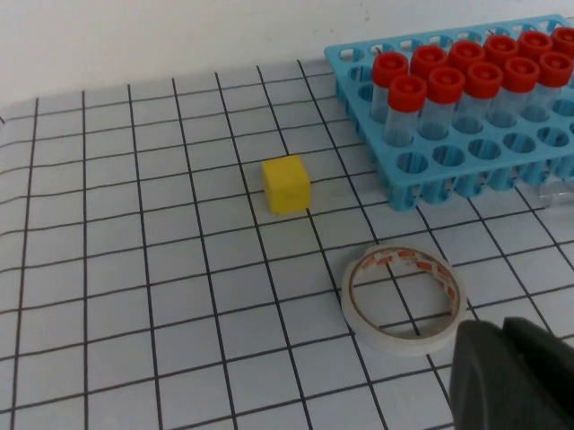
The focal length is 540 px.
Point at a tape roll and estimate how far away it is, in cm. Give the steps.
Position in the image: (375, 336)
Edges: (342, 301), (465, 301)
Apparent span = 465 - 342 = 123 px
True span ≈ 9.4 cm
Distance from the camera = focal length · true span / apparent span = 540 · 9.4 / 123 = 41.3 cm
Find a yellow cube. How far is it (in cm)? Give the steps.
Position in the image: (285, 178)
Edges: (281, 158), (292, 211)
Apparent span = √((292 - 281)² + (211 - 158)²) = 54 px
True span ≈ 4.9 cm
Distance from the camera = focal length · true span / apparent span = 540 · 4.9 / 54 = 49.0 cm
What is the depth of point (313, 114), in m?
0.60
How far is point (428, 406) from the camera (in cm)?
37.8
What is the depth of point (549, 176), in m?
0.51
